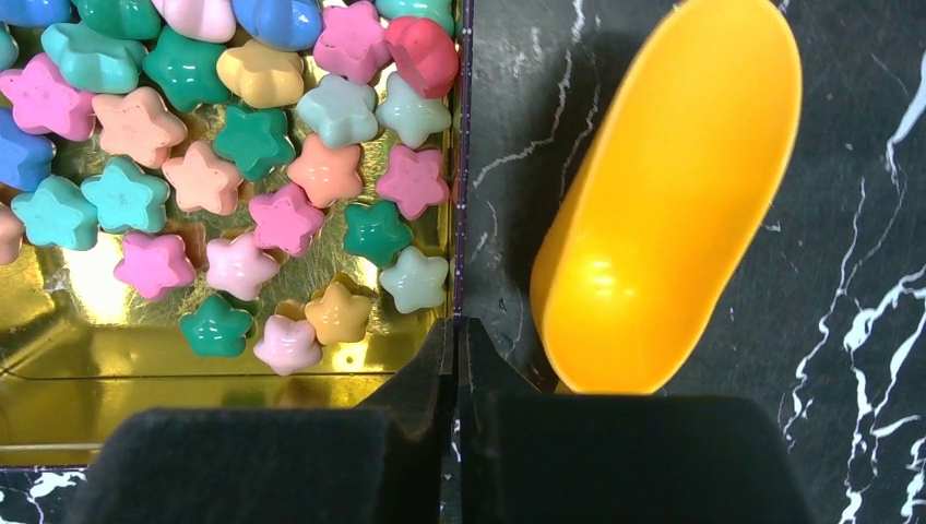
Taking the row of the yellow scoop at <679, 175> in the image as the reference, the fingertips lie below it.
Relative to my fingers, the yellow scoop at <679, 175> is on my right.
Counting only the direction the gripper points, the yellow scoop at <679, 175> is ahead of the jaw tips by 1.1 in.
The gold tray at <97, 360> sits 5.2 in from the gripper's fingertips.
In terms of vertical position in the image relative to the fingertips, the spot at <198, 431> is further down.
